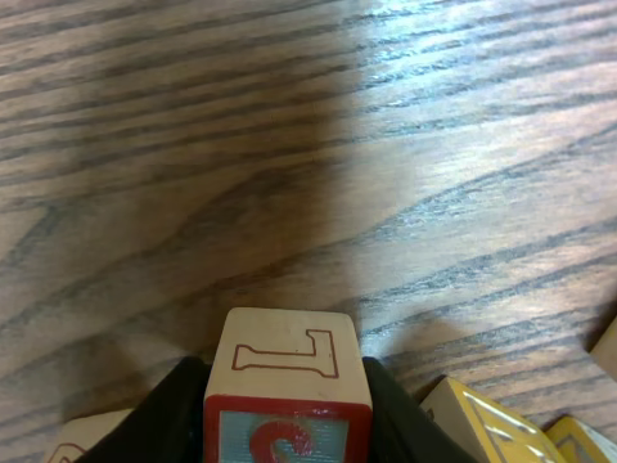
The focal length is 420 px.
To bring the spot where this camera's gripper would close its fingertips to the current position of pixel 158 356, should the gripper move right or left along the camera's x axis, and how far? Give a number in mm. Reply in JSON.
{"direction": "left", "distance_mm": 29}

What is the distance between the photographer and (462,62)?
0.083 m

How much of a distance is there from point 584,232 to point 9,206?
5.06 inches

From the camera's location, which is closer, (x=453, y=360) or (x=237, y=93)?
(x=237, y=93)

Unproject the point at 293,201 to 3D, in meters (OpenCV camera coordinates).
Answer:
(-0.003, -0.007, 0.091)

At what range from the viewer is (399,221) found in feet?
0.307

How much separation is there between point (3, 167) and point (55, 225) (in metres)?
0.017

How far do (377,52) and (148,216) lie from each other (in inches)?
2.33

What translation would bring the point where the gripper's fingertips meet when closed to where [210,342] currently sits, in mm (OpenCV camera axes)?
(-15, -6, 7)

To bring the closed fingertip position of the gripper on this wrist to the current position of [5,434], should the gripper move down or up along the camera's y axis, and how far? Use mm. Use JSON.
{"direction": "down", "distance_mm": 24}

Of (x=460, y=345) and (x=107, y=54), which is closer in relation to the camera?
(x=107, y=54)

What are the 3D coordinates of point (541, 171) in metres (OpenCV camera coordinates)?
(0.048, -0.012, 0.091)

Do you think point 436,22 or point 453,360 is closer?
point 436,22

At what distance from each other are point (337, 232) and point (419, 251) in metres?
0.019

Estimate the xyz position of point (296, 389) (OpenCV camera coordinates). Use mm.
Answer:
(-2, 28, 74)

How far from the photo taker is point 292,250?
0.311ft

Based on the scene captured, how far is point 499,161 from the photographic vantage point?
0.295 ft

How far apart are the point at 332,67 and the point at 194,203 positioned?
0.040 meters

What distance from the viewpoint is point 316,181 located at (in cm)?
9.0

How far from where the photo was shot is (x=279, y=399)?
7.1 cm

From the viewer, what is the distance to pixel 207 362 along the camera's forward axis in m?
0.104

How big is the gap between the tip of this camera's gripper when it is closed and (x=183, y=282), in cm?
3.0

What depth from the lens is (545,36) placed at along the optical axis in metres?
0.082

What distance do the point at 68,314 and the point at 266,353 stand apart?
54 millimetres

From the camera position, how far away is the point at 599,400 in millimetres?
110
